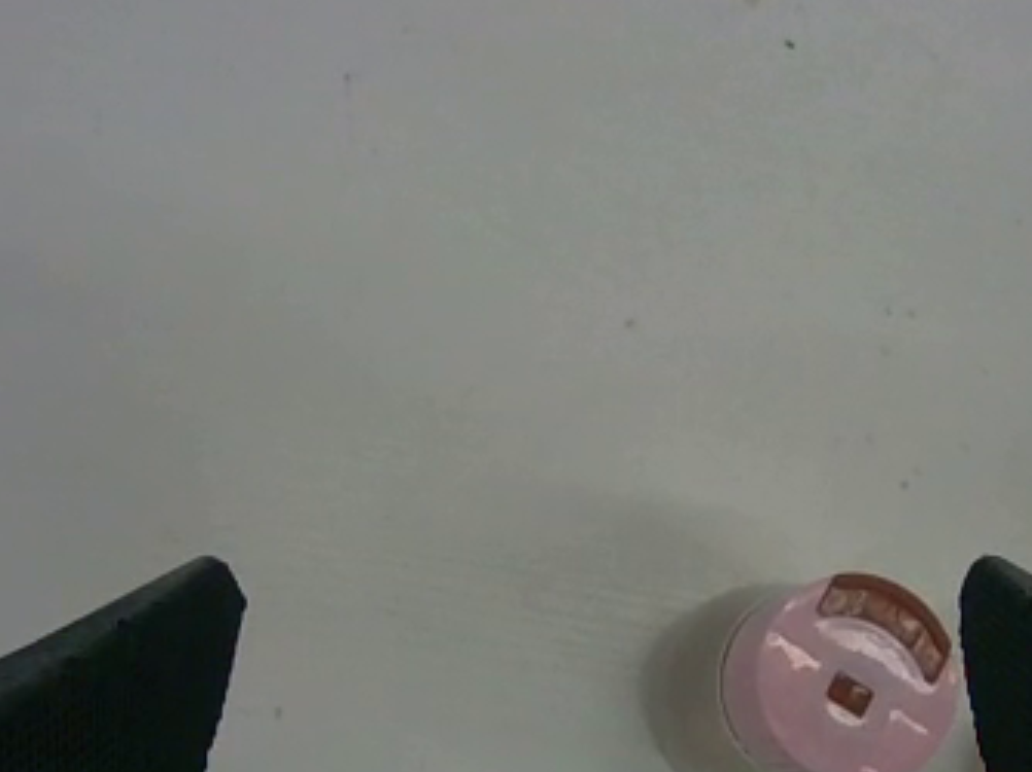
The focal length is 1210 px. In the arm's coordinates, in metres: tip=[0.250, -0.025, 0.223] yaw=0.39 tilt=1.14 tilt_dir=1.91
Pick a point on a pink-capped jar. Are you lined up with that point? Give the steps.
Pink-capped jar: pixel (820, 683)
Where the gripper would land, going straight down: (519, 744)
Offset right in the picture ≈ 0.060 m
Offset up in the picture ≈ 0.008 m
Picture right, in the arm's axes = (cos(yaw), sin(yaw)) = (cos(0.39), sin(0.39)) = (0.925, 0.380)
Picture up, in the arm's axes = (-sin(yaw), cos(yaw)) = (-0.380, 0.925)
Move = offset right × picture right + offset up × picture up = 0.060 × (0.925, 0.380) + 0.008 × (-0.380, 0.925) = (0.052, 0.030) m
Target = tip + move = (0.250, -0.025) + (0.052, 0.030) = (0.302, 0.005) m
Length of the move = √(0.052² + 0.030²) = 0.060 m
Lined up (within 0.02 m)? 0.060 ≥ 0.02, so no
